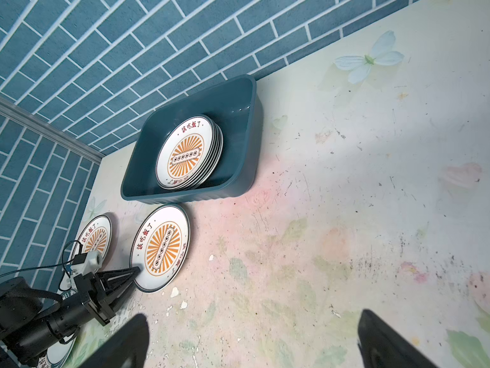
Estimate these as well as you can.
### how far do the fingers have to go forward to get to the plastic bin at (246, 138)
12.4 inches

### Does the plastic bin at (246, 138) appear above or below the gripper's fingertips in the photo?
above

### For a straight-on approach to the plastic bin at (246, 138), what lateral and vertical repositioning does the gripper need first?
left 0.0 inches, up 0.3 inches

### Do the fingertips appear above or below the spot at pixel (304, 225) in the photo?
below

